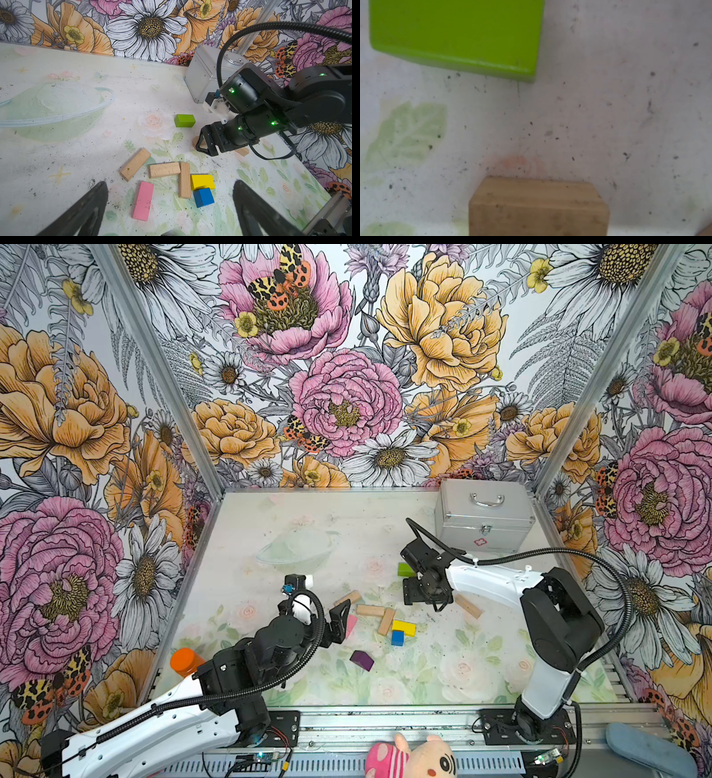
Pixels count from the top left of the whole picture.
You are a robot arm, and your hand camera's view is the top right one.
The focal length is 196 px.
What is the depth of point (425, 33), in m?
0.07
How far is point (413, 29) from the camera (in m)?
0.07
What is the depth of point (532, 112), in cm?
10.4
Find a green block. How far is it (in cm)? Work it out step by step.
Position in the image: (455, 19)
Opposite edges: (368, 3), (540, 31)
Span in pixels = √((540 - 368)² + (31 - 3)²) = 174 px
Physical span ≈ 6.0 cm
Distance = focal length · physical span / span in pixels = 196 · 6.0 / 174 = 6.8 cm
